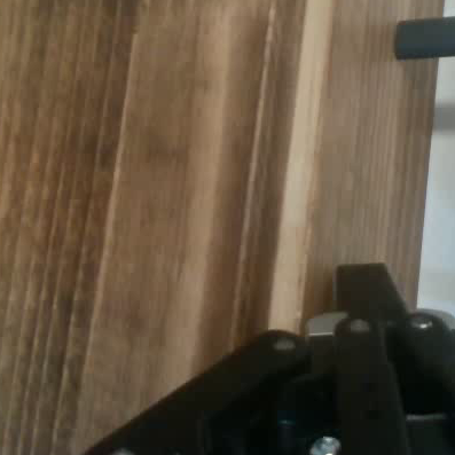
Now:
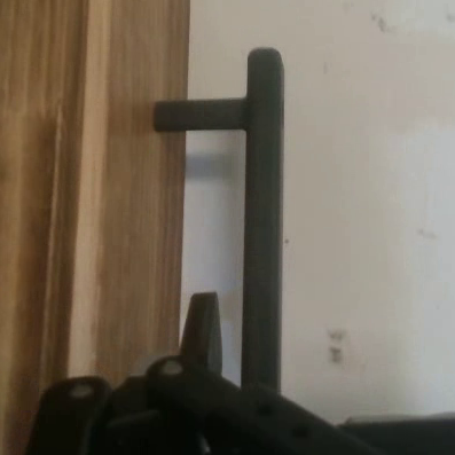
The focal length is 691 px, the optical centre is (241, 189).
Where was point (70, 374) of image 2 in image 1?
[269, 327]
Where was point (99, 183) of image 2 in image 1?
[317, 101]
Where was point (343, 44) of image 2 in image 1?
out of view
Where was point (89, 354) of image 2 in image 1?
[294, 312]
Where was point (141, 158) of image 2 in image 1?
[375, 85]
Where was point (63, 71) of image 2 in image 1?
out of view
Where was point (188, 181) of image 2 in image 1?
[437, 133]
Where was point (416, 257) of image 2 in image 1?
out of view
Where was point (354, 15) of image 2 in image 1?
out of view
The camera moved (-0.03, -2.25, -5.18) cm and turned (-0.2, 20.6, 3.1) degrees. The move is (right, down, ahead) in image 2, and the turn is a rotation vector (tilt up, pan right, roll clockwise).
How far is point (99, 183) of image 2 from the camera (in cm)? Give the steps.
Match in image 1: (317, 101)
Lens distortion: small
With the camera's turn undone = (317, 101) rotated by (0.2, -20.6, -3.1) degrees = (59, 99)
Shift in y = 99 − 183 = -84 px
Pixels from centre = 99 − 189 = -90 px
Depth = (focal length × move down − pixels from centre × move ahead) / shift = (691 × (-2.25) − (-90) × (-5.18)) / (-84) = (-1554.75 − 466.2) / (-84) = -2020.95 / (-84) = 24.1 cm
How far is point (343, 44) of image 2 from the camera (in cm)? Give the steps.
Match in image 1: out of view, so can't triangulate
Depth ≈ 35.3 cm
